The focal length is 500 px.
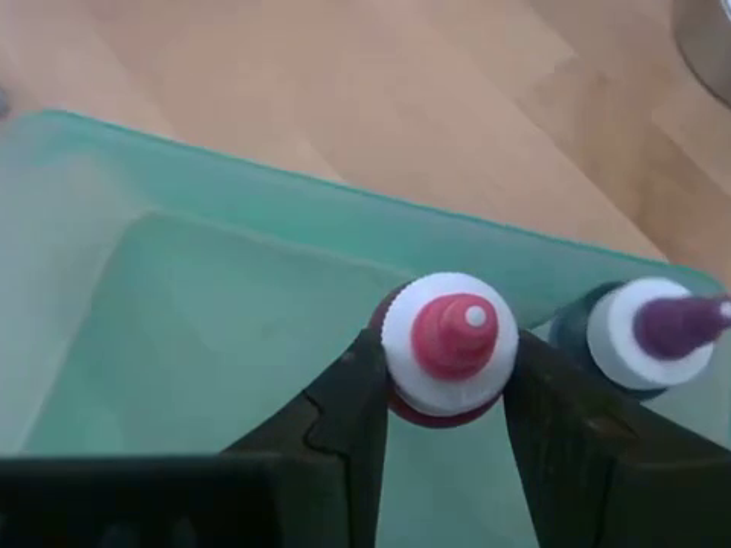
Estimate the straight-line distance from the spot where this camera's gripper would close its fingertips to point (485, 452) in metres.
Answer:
0.115

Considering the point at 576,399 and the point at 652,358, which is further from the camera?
the point at 652,358

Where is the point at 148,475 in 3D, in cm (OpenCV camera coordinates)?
(-1.6, 1.5, 3.7)

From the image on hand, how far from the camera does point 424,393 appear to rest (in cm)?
9.5

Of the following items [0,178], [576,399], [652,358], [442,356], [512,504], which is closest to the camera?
[576,399]

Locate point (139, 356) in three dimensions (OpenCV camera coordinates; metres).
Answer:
(-0.099, 0.037, 0.225)

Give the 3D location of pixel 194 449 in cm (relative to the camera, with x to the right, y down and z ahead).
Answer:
(-7.1, 7.4, 21.3)

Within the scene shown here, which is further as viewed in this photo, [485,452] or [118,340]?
[118,340]

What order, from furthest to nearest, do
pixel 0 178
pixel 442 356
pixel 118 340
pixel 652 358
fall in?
pixel 0 178 → pixel 118 340 → pixel 652 358 → pixel 442 356

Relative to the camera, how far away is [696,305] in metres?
0.106

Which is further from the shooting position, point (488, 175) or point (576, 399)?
point (488, 175)

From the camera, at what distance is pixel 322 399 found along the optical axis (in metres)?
0.071

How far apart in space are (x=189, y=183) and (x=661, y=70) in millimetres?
250

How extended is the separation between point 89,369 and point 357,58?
0.647ft

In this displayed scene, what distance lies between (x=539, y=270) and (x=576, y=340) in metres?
0.091

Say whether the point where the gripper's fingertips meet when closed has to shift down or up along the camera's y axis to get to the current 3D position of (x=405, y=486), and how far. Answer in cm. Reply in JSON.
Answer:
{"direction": "down", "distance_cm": 7.0}

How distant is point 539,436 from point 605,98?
22.1 centimetres

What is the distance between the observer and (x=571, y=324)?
0.139 m

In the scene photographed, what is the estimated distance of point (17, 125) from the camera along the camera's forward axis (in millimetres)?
260

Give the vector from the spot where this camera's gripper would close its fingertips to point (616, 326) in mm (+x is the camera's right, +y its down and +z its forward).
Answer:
(45, -5, 14)

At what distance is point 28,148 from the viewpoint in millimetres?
257

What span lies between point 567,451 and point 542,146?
0.198 metres

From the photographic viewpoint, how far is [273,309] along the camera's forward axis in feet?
0.742

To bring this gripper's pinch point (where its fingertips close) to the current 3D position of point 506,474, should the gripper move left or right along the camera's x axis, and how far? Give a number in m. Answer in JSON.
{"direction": "right", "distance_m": 0.039}

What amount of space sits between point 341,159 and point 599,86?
0.458ft

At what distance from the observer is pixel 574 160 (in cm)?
23.6

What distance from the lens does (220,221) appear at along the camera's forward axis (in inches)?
9.44
